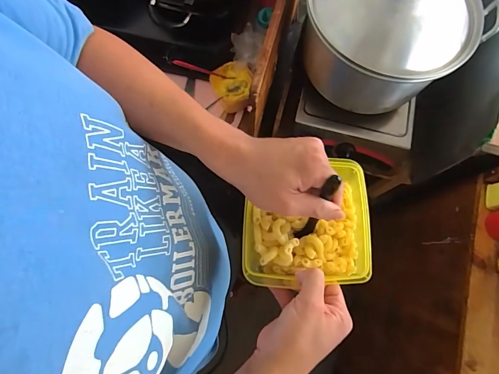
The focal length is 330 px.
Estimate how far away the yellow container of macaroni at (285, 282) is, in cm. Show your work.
Edge pixels: (242, 224), (370, 224)
Actual size: about 15.2 cm
Apparent size = 370 - 242 = 128 px
Distance = focal length * actual size / apparent size = 330 * 15.2 / 128 = 39.2 cm
